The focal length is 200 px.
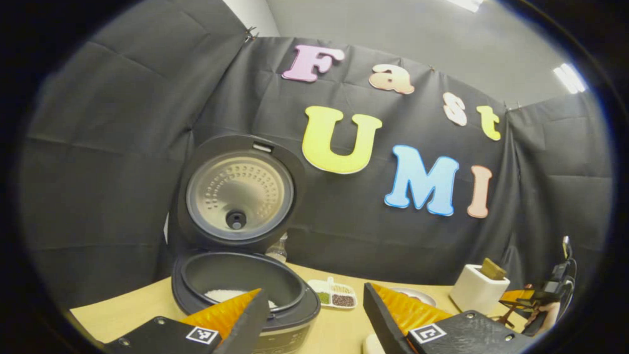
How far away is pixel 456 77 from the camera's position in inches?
37.01

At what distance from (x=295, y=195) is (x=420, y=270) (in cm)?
87.2

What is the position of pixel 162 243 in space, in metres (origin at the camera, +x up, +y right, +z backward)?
(-0.333, -0.716, -0.686)

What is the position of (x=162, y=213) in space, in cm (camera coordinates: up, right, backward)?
(-16.5, -66.4, -66.9)

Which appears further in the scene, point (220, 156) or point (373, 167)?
point (373, 167)

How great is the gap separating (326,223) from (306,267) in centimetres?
25.9

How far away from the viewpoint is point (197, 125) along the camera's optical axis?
0.853 meters

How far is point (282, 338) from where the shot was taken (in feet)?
0.611

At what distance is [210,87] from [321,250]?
1.103m

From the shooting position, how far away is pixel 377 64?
0.968m

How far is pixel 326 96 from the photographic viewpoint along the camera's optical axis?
95.9 cm

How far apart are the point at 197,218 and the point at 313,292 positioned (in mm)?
274

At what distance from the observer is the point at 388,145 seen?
2.978 ft

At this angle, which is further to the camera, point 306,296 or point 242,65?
point 242,65

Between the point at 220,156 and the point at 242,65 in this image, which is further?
the point at 242,65

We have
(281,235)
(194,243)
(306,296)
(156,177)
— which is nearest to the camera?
(306,296)

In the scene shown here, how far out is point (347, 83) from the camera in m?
0.966

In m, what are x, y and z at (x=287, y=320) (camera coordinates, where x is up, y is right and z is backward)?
(-0.224, -0.039, -0.207)

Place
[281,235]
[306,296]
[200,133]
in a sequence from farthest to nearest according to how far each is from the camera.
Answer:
[200,133] > [281,235] > [306,296]

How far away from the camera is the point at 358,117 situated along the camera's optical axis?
931mm

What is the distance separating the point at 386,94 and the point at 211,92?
934 millimetres

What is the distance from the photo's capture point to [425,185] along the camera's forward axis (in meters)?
0.870

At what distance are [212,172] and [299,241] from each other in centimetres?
63.5
